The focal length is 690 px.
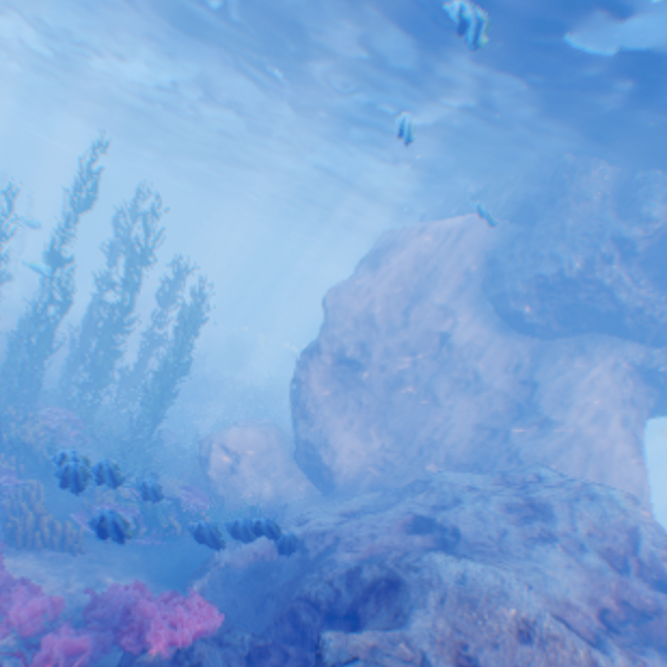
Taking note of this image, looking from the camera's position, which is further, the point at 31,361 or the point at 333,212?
the point at 333,212

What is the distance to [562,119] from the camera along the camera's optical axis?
17.9 metres

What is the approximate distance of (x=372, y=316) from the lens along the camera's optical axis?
19.3 metres

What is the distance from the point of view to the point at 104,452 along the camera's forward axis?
19136 mm

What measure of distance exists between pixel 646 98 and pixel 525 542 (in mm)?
9398

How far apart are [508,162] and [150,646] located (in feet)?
59.4

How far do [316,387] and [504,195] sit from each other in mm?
8303

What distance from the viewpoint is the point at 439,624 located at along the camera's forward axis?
25.1 ft

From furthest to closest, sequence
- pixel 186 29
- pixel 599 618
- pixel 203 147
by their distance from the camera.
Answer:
pixel 203 147 → pixel 186 29 → pixel 599 618

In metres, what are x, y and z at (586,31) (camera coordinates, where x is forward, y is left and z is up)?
(14.03, -4.28, 5.02)

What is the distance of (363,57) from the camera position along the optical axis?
61.8 ft

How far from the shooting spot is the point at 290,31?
748 inches

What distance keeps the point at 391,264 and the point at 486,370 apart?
3963 mm

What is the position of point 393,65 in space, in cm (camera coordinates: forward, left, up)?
(1864, -130, 616)

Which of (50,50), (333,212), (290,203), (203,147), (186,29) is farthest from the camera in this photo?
(290,203)

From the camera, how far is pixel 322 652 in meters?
6.55

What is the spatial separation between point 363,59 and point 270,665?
15111 mm

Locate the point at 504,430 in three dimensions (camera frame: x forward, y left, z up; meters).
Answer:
(17.64, -4.17, -2.57)

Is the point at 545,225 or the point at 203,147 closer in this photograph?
the point at 545,225

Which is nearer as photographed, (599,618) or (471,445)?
(599,618)

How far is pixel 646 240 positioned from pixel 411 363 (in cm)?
604

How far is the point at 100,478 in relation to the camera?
10.6 metres

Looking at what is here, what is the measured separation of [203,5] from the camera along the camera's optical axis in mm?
19516
